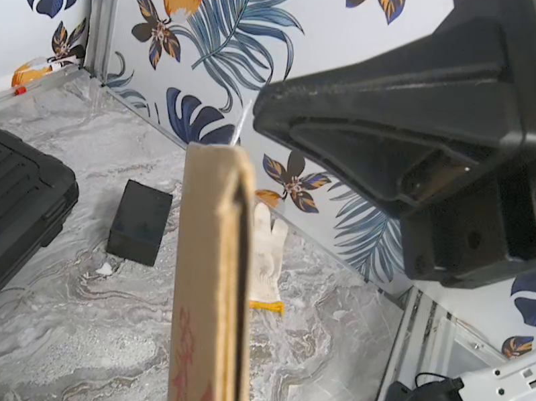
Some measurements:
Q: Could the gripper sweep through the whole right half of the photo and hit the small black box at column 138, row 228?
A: no
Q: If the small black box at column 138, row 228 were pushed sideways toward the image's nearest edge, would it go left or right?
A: left
